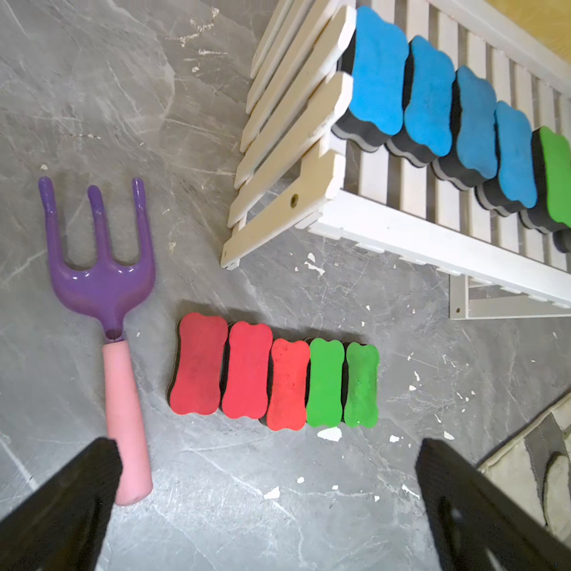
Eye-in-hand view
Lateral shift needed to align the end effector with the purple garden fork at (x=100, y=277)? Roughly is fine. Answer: Approximately 122 millimetres to the left.
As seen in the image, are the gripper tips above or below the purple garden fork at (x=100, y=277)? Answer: In the image, the gripper tips are below the purple garden fork at (x=100, y=277).
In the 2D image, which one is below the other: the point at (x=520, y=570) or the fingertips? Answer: The point at (x=520, y=570) appears below the fingertips in the 2D image.
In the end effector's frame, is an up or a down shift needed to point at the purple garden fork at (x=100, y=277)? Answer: Move the gripper down.
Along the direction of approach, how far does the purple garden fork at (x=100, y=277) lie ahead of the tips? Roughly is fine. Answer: 152 millimetres more.
